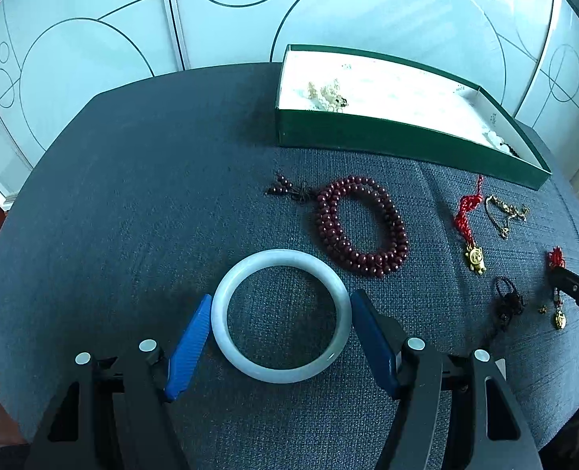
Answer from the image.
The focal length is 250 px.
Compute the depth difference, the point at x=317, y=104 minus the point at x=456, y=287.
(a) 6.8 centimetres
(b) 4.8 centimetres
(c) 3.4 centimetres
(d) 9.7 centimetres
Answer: (d) 9.7 centimetres
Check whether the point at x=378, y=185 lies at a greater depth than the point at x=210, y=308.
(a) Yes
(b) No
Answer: (a) Yes
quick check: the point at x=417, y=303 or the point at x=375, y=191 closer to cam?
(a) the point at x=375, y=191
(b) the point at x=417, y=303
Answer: (b) the point at x=417, y=303
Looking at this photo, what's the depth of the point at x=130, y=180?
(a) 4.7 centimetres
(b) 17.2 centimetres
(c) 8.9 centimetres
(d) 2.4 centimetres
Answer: (b) 17.2 centimetres
